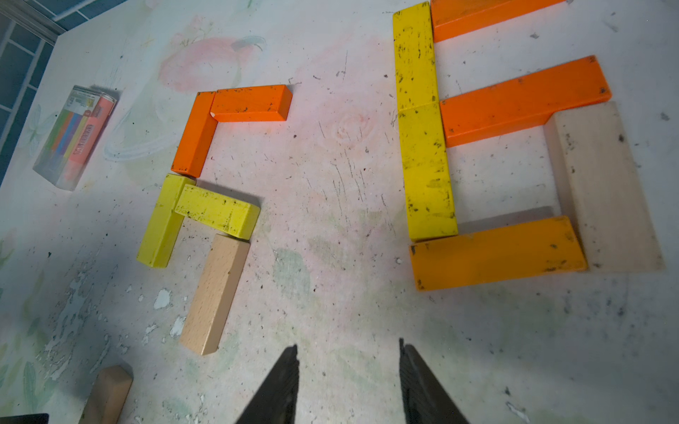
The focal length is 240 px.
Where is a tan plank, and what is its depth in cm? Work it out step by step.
Position in the image: (599, 190)
Endpoints: (576, 108), (623, 271)
Size in the image = sqrt((623 - 576)^2 + (271 - 108)^2) = 170 px
Physical size: about 8.8 cm
Distance from the camera = focal length * physical size / size in the image = 240 * 8.8 / 170 = 12.4 cm
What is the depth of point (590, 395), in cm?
12.1
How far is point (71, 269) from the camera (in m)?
0.304
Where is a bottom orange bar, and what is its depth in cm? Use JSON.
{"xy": [531, 249], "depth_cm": 13.3}
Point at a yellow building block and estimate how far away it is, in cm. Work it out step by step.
Position in the image: (432, 223)
Endpoints: (415, 107), (434, 237)
Size in the image = sqrt((434 - 415)^2 + (237 - 107)^2) = 131 px
Physical size: about 9.0 cm
Distance from the camera = focal length * physical size / size in the image = 240 * 9.0 / 131 = 16.5 cm
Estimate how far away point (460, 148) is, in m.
0.172
